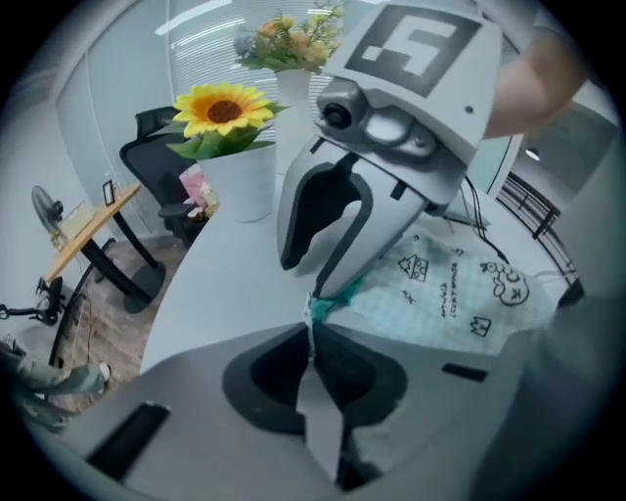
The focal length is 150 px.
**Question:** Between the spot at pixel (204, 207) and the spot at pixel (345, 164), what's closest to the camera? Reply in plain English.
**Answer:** The spot at pixel (345, 164), I think.

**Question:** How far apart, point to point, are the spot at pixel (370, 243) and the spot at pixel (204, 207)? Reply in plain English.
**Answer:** That's roughly 1062 mm.

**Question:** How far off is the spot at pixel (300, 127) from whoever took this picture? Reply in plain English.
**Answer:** It's about 266 mm away.

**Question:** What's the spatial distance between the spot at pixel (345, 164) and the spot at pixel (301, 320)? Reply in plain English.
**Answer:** Straight line: 131 mm.

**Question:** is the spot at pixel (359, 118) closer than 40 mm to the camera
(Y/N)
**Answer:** N

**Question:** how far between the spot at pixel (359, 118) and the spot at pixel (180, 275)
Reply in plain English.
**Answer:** Approximately 230 mm.

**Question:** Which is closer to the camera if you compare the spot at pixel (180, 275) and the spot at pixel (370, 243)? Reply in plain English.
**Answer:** Should be the spot at pixel (370, 243).

